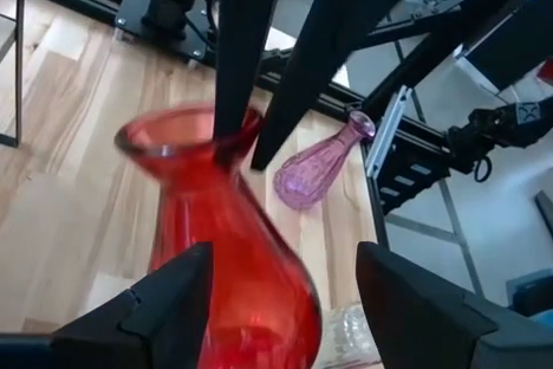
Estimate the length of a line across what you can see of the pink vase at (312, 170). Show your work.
Actual size ≈ 15.4 cm
Edge pixels: (282, 201), (367, 116)
Apparent size = sqrt((367 - 282)^2 + (201 - 116)^2) = 120 px
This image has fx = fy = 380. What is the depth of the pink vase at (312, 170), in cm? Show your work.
Distance from the camera = focal length * actual size / apparent size = 380 * 15.4 / 120 = 48.8 cm
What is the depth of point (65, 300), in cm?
32.7
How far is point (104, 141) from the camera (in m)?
0.427
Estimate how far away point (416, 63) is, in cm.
57.2
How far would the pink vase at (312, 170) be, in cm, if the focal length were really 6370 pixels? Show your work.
Distance from the camera = focal length * actual size / apparent size = 6370 * 15.4 / 120 = 817.5 cm
